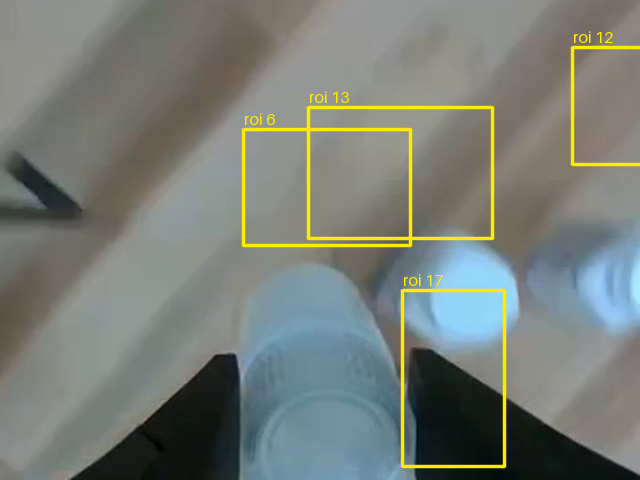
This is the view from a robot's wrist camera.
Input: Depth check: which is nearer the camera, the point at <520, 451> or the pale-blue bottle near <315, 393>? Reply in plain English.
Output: The point at <520, 451>.
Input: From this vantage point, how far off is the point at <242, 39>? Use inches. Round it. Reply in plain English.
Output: About 12in from the camera.
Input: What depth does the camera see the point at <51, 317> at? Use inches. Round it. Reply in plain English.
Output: Depth: 12in.
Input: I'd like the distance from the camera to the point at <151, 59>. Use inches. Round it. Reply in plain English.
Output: It's 12in away.
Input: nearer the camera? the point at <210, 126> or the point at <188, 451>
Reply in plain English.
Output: The nearer one is the point at <188, 451>.
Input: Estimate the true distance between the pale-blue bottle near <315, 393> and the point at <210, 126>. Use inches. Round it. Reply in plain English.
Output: Estimated: 9in.
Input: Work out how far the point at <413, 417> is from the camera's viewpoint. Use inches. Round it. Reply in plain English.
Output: The point at <413, 417> sits about 4in away.
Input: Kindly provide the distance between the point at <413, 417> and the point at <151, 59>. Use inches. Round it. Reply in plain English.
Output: Roughly 10in.
